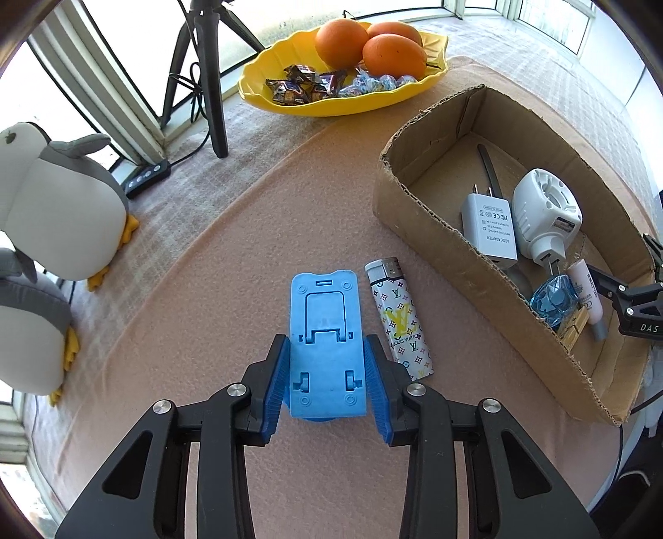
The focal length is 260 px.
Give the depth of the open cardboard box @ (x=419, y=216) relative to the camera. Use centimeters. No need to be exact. 12
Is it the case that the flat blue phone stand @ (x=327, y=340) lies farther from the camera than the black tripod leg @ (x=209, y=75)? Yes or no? No.
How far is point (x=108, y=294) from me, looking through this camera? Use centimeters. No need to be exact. 20
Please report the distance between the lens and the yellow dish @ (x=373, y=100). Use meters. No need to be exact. 0.17
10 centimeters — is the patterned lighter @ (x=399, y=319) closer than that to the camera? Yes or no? No.
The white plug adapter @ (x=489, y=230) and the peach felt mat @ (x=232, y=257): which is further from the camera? peach felt mat
